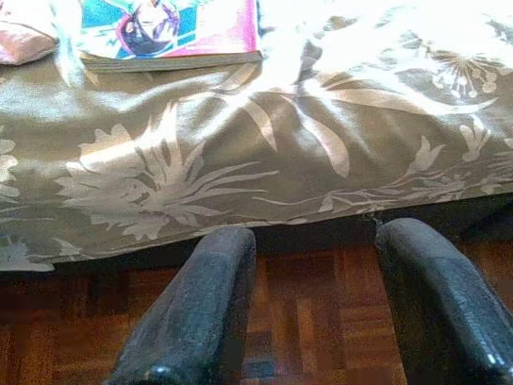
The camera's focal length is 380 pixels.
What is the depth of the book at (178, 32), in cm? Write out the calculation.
Actual span ≈ 15.0 cm
Edge pixels: (80, 32), (257, 32)
Apparent span = 257 − 80 = 177 px
Depth = focal length × actual span / apparent span = 380 × 15.0 / 177 = 32.2 cm
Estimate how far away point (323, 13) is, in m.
0.35
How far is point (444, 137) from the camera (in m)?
0.38
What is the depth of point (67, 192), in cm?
36.1
